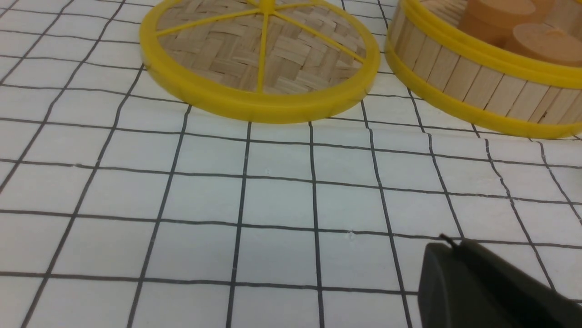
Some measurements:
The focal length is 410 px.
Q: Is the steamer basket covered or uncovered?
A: Uncovered
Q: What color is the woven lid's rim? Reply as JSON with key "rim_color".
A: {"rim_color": "yellow"}
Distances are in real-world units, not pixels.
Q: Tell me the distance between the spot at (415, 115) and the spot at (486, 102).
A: ~5.9 cm
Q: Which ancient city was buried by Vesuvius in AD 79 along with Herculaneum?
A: Pompeii
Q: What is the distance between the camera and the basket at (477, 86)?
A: ~34.8 cm
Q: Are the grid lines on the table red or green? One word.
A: Black
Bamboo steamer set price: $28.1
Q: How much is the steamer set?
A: $28.1
